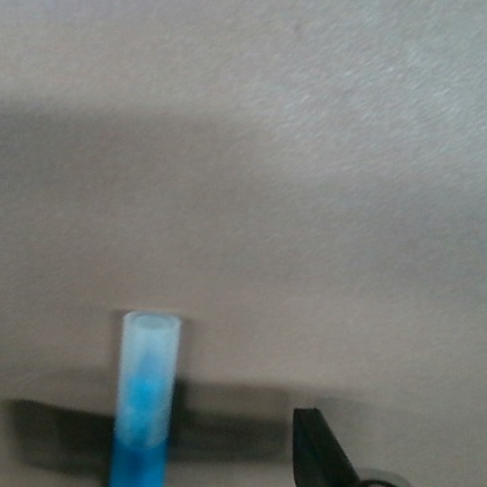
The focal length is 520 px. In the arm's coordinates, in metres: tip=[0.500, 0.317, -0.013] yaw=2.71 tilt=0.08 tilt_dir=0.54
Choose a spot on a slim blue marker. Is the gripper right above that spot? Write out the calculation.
Slim blue marker: pixel (142, 444)
Where the gripper would land: (140, 419)
Offset right in the image ≈ 0.002 m
Offset up in the image ≈ 0.007 m (measured parallel to the ground, though from here the point appears below the landing spot)
Image right, in the arm's axes = (cos(yaw), sin(yaw)) = (cos(2.71), sin(2.71)) = (-0.908, 0.418)
Image up, in the arm's axes = (-sin(yaw), cos(yaw)) = (-0.418, -0.908)
Move = offset right × image right + offset up × image up = 0.002 × (-0.908, 0.418) + 0.007 × (-0.418, -0.908) = (-0.005, -0.006) m
Goal = tip + move = (0.500, 0.317) + (-0.005, -0.006) = (0.495, 0.311) m
Distance to move = √((-0.005)² + (-0.006)²) = 0.008 m
Lined up (within 0.02 m)? 0.008 < 0.02, so yes
